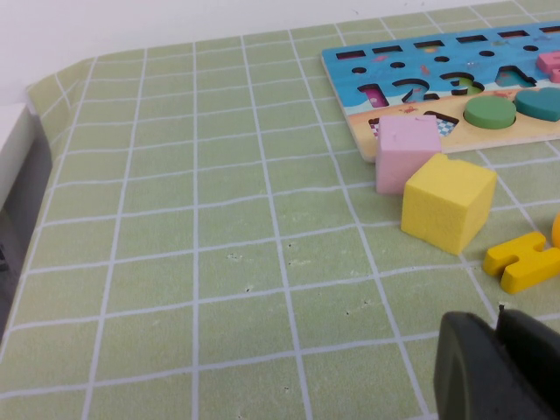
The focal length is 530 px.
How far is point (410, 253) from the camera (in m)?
0.302
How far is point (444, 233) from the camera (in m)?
0.295
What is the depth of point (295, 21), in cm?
57.4
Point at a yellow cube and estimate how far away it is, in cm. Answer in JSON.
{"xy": [450, 192], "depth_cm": 28.4}
